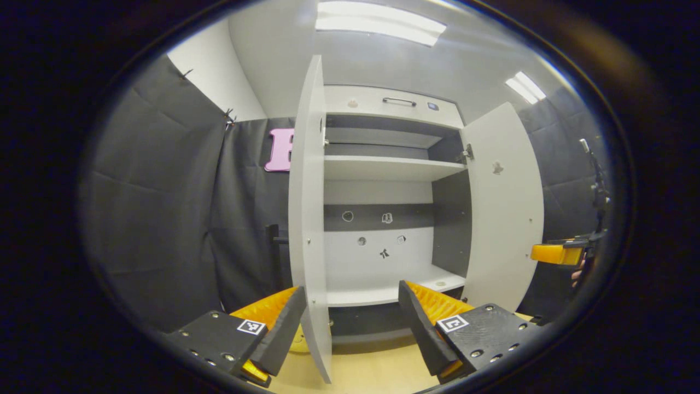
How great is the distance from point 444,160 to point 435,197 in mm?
68

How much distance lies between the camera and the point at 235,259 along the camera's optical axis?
32.5 cm

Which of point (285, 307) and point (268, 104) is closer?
point (285, 307)

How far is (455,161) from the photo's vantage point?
19.7cm

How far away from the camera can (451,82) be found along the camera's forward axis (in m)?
0.778

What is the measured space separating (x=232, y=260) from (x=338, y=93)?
428 mm

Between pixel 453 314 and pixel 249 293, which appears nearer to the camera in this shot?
pixel 453 314

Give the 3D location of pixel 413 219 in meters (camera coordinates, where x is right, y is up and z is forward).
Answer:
(0.098, -0.034, 0.248)

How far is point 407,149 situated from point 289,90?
0.937m

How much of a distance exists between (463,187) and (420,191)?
2.92 inches

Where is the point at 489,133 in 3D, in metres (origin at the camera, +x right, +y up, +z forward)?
(0.162, 0.085, 0.138)

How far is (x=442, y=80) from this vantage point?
0.760 m

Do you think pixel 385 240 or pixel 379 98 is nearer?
pixel 379 98

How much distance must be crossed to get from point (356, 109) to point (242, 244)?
1.236 feet

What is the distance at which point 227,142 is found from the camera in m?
0.356

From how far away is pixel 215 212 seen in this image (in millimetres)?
326

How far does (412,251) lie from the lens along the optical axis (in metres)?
0.243

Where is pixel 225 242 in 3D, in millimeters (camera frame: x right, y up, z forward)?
(-288, -113, 325)

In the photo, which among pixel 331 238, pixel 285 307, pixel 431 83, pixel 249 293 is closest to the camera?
pixel 285 307

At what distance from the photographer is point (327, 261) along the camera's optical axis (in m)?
0.228

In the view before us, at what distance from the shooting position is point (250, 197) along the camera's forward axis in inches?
13.84

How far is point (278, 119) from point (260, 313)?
45.1 cm

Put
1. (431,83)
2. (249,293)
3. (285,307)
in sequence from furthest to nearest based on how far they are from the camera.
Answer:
(431,83), (249,293), (285,307)
